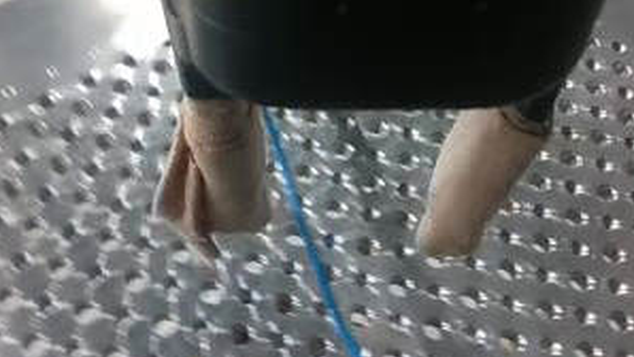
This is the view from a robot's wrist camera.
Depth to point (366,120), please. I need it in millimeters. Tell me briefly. The camera sees point (366,120) at a depth of 285 mm.
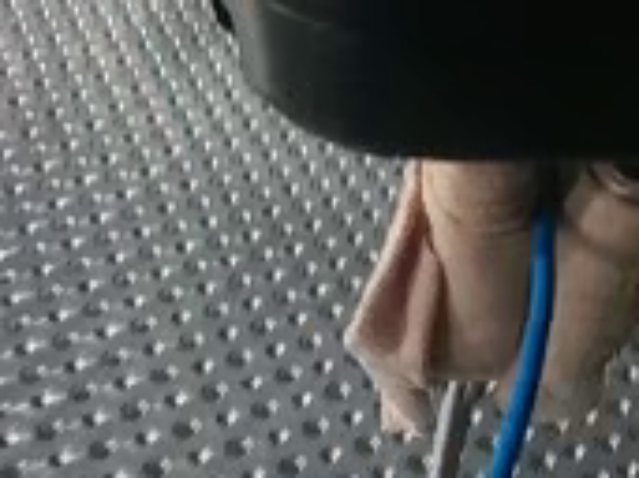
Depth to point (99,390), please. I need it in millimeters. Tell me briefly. The camera sees point (99,390) at a depth of 415 mm.
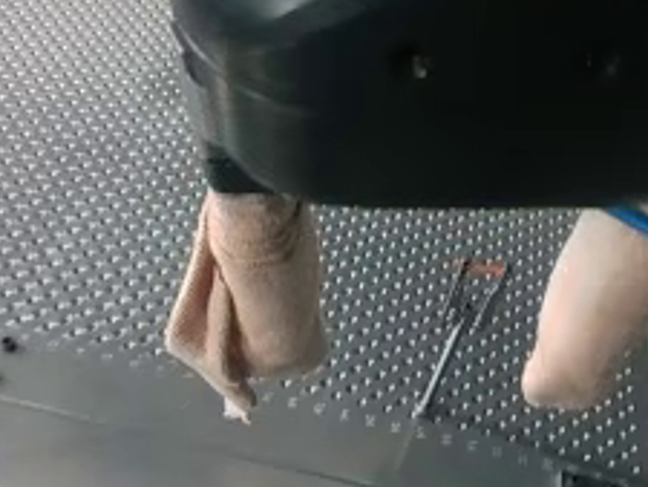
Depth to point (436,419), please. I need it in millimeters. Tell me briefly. The camera sees point (436,419) at a depth of 664 mm.
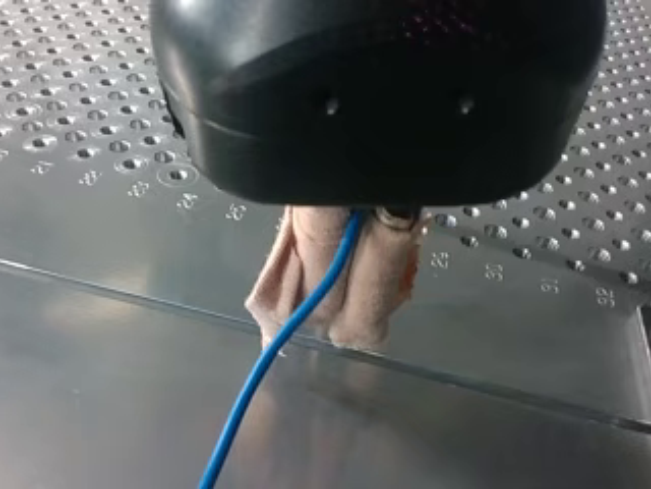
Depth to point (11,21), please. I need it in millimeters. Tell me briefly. The camera sees point (11,21) at a depth of 342 mm.
